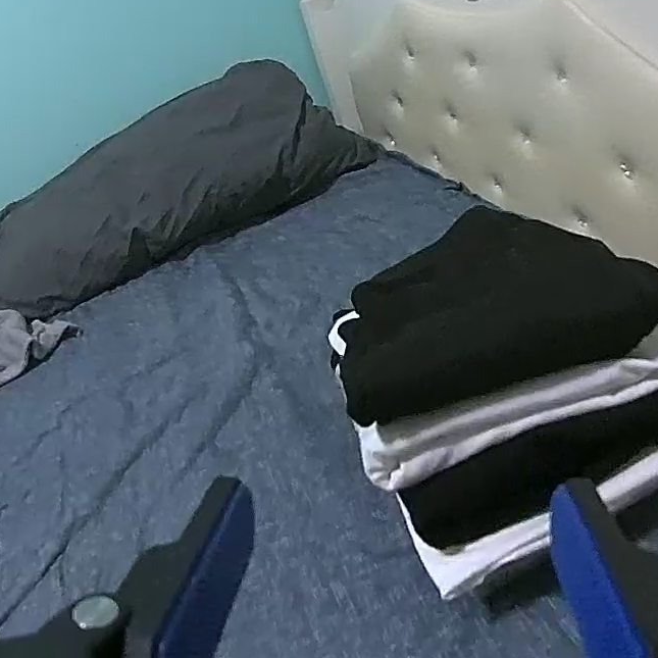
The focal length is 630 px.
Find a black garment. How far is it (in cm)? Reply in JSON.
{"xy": [503, 301], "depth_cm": 39.2}
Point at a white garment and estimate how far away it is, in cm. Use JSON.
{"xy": [412, 449], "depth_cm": 38.9}
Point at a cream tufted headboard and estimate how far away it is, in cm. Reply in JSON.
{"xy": [559, 11], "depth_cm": 63.0}
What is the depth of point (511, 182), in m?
0.899
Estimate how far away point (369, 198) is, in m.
1.129
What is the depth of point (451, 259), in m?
0.492
